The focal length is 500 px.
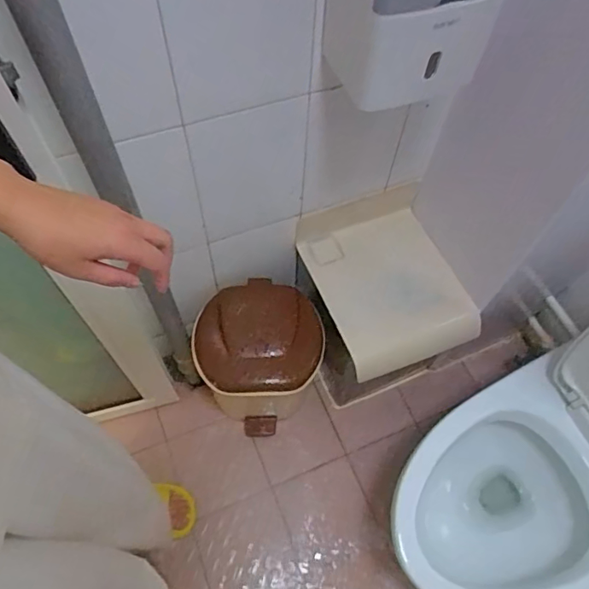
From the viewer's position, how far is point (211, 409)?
1222 millimetres

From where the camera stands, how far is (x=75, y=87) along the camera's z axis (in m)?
0.501

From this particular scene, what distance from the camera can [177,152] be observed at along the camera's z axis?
75.8 centimetres

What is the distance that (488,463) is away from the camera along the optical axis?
1048 millimetres

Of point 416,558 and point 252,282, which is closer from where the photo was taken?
point 416,558

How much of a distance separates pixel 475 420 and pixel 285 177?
23.27 inches

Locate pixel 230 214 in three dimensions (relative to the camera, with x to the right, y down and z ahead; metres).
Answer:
(-0.121, -0.150, 0.933)

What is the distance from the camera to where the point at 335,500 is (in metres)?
1.153

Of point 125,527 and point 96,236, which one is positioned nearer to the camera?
point 96,236

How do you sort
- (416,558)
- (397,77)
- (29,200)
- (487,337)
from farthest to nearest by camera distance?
(487,337)
(416,558)
(397,77)
(29,200)

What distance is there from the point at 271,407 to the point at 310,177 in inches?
22.32

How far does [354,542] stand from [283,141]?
33.96 inches

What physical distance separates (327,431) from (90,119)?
36.05 inches

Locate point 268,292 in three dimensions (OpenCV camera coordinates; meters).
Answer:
(-0.056, -0.005, 1.062)

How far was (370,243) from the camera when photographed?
1054mm

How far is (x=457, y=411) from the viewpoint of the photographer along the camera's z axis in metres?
0.960

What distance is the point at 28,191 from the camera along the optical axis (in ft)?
1.219

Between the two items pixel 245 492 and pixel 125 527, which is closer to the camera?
pixel 125 527

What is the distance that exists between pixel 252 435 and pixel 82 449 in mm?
608

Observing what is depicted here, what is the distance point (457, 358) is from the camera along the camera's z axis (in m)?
1.321

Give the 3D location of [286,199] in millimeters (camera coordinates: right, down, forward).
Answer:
(-16, -187, 975)

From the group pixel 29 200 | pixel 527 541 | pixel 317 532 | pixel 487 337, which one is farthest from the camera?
pixel 487 337

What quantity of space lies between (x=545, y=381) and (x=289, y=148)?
640mm
